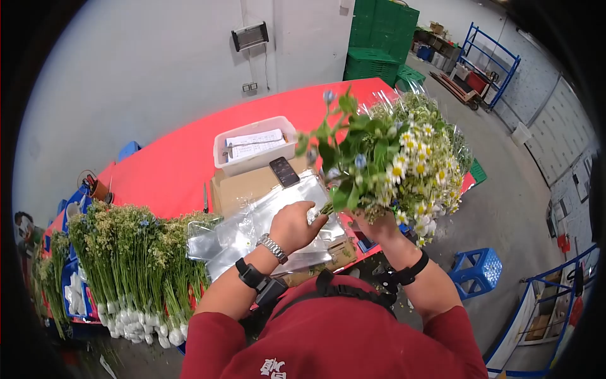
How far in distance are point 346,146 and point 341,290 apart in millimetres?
289

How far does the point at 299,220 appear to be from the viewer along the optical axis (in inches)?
15.02

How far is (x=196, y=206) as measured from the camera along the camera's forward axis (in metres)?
0.842

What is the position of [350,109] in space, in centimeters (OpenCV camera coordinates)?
(3.6, -7.8, 15.5)

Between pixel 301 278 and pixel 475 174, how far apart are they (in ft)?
6.357

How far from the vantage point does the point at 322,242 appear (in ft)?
2.360

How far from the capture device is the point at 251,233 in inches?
26.98

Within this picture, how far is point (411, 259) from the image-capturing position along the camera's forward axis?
12.35 inches

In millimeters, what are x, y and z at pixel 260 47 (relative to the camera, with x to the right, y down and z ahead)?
(-519, -1618, 1571)

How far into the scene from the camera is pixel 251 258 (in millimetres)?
343

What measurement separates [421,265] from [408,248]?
0.147ft

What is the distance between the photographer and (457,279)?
1.318 metres

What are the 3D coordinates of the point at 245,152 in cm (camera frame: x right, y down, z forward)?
(-31.2, -22.4, 90.8)

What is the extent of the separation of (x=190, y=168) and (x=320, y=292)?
96.1cm

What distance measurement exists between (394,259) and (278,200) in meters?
0.535

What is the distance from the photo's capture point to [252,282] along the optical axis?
12.92 inches

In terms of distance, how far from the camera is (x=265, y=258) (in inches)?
13.41
